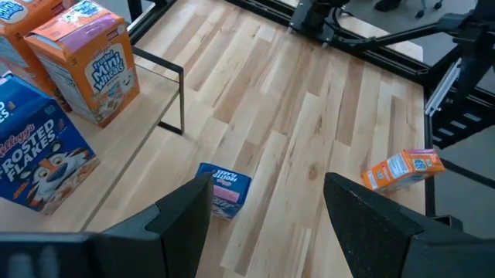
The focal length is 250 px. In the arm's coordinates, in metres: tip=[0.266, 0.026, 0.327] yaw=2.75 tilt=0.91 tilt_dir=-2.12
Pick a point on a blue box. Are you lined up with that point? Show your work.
Blue box: pixel (230, 181)
Spot straight below the gripper: (215, 262)
Error right in the image ≈ 0.005 m
Error up in the image ≈ 0.085 m
Image right, in the arm's axes = (cos(yaw), sin(yaw)) = (cos(2.75), sin(2.75)) = (-0.924, 0.382)
Image up, in the arm's axes = (-sin(yaw), cos(yaw)) = (-0.382, -0.924)
Move = error right × image right + error up × image up = 0.005 × (-0.924, 0.382) + 0.085 × (-0.382, -0.924) = (-0.037, -0.077) m
Goal = tip + move = (0.266, 0.026) + (-0.037, -0.077) = (0.229, -0.051) m
Distance to move = √((-0.037)² + (-0.077)²) = 0.085 m
Lined up (within 0.02 m)? 0.085 ≥ 0.02, so no
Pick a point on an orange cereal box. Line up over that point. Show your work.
Orange cereal box: pixel (25, 14)
Spot straight below the gripper: (215, 262)
Error right in the image ≈ -0.194 m
Error up in the image ≈ 0.163 m
Image right, in the arm's axes = (cos(yaw), sin(yaw)) = (cos(2.75), sin(2.75)) = (-0.924, 0.382)
Image up, in the arm's axes = (-sin(yaw), cos(yaw)) = (-0.382, -0.924)
Move = error right × image right + error up × image up = -0.194 × (-0.924, 0.382) + 0.163 × (-0.382, -0.924) = (0.117, -0.225) m
Goal = tip + move = (0.266, 0.026) + (0.117, -0.225) = (0.383, -0.199) m
Distance to move = √(0.117² + (-0.225)²) = 0.254 m
Lined up before the move (within 0.02 m)? 0.254 ≥ 0.02, so no
